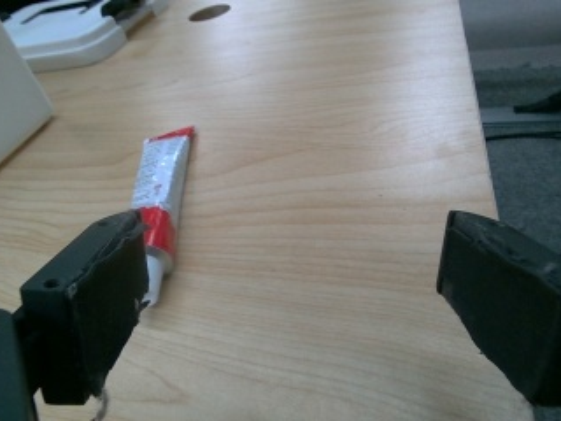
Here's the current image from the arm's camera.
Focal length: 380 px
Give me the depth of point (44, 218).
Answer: The range from the camera to point (44, 218) is 21 cm.
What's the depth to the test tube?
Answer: I can't find the test tube in this picture.
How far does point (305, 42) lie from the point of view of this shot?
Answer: The distance between the camera and point (305, 42) comes out to 31 cm.
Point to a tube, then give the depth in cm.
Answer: (163, 188), 18 cm
